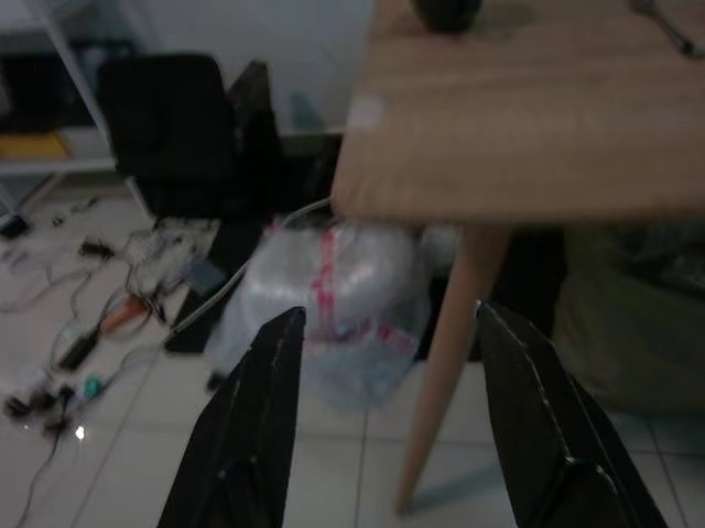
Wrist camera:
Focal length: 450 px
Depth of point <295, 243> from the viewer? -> 36.7 in
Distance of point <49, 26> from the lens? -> 42.1 in
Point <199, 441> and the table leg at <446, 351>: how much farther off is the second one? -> 15.6 in
